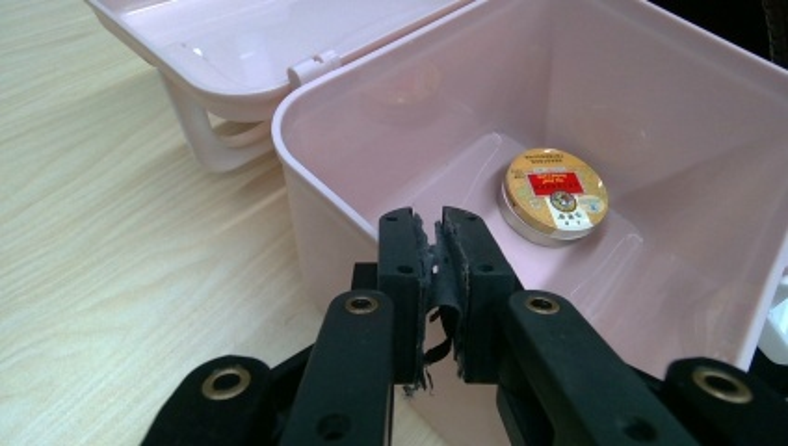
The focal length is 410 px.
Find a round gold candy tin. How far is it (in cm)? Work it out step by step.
Pixel: (554, 192)
Endpoints: (514, 160), (587, 233)
Apparent span = √((587 - 514)² + (233 - 160)²) = 103 px
Physical span ≈ 6.9 cm
Depth = focal length × physical span / apparent span = 410 × 6.9 / 103 = 27.5 cm
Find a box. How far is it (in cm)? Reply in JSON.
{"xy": [590, 78], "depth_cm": 25.6}
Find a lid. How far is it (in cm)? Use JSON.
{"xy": [231, 43], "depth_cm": 21.5}
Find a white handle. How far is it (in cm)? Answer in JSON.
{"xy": [222, 153], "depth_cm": 24.5}
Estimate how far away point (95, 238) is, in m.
0.237
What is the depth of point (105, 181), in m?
0.259
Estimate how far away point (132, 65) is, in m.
0.320
